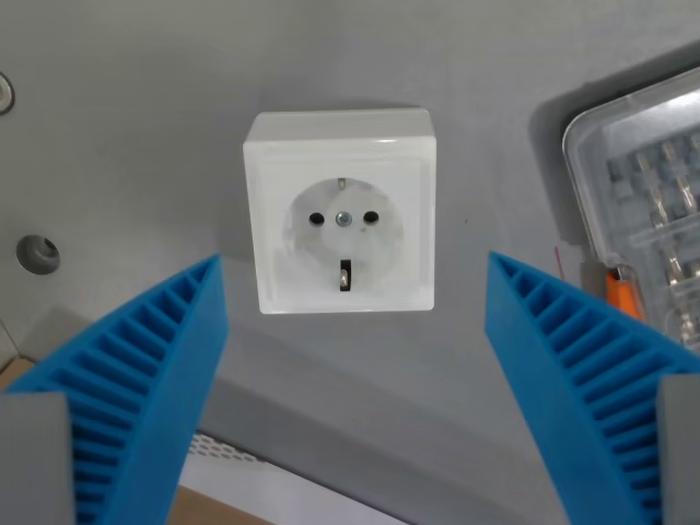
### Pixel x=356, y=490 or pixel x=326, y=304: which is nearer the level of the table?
Pixel x=356, y=490.

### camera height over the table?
25 cm.

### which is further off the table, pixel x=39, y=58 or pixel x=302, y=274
Pixel x=302, y=274.

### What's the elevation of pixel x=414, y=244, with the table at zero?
5 cm.

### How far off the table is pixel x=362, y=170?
5 cm.

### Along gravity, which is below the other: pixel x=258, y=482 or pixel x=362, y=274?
Pixel x=258, y=482.

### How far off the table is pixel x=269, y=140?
4 cm.

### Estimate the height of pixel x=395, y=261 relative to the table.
5 cm.

